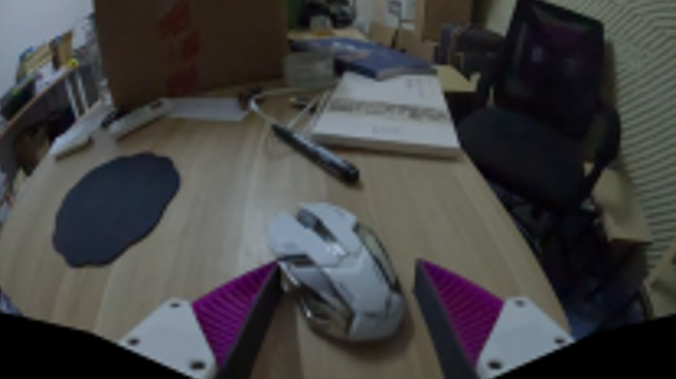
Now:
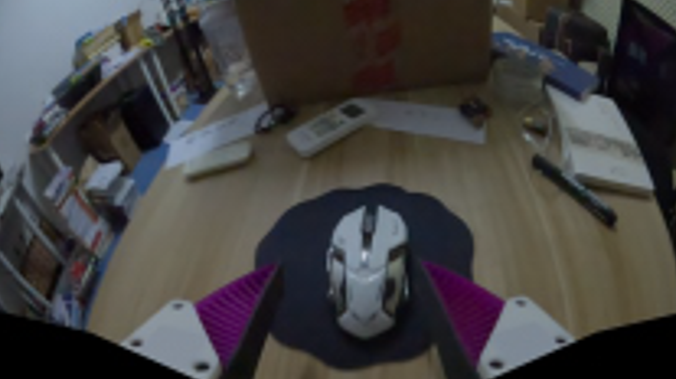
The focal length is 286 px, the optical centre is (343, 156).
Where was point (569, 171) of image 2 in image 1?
[306, 132]
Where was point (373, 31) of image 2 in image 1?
[179, 40]
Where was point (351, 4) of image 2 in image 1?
[162, 21]
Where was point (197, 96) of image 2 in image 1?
hidden
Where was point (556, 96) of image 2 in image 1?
[350, 78]
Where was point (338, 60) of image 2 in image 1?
[155, 66]
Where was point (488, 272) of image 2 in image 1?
[176, 212]
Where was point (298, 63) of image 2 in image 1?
[130, 71]
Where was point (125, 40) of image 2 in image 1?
[57, 59]
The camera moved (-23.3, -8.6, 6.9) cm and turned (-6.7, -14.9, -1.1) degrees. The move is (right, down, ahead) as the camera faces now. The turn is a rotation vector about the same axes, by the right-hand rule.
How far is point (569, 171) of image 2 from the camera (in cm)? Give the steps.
Same point in image 1: (306, 132)
Lens distortion: too large to triangulate
Depth by eye ≈ 27.1 cm
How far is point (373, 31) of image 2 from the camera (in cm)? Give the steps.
Same point in image 1: (179, 40)
Lens distortion: too large to triangulate
Depth by eye ≈ 41.1 cm
